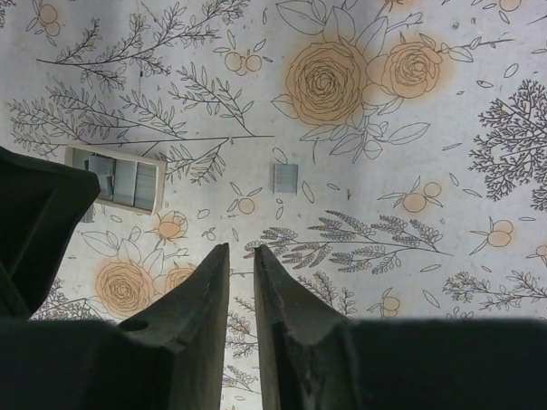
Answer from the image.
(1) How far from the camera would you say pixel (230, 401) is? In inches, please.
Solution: About 10.1 in from the camera.
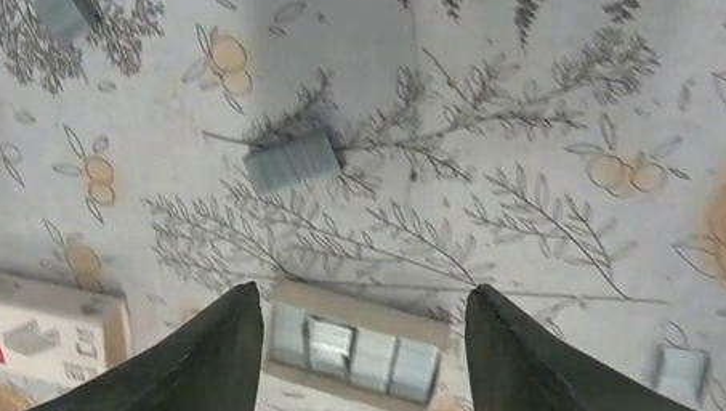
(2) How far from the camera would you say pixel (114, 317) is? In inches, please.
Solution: About 9.2 in from the camera.
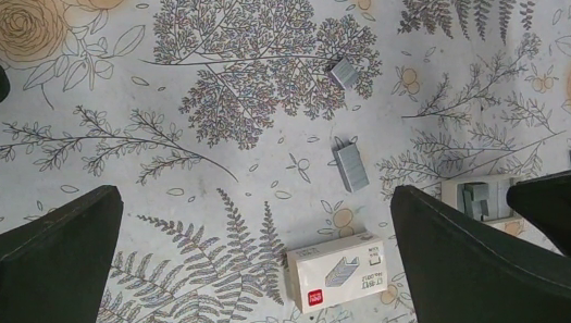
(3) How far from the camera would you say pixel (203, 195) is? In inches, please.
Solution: About 9.8 in from the camera.
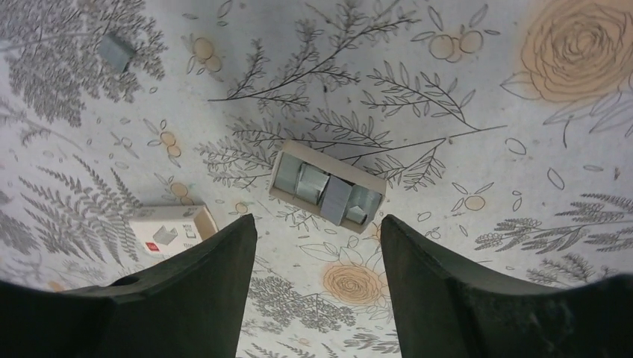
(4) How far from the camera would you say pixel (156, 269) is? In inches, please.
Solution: About 3.4 in from the camera.
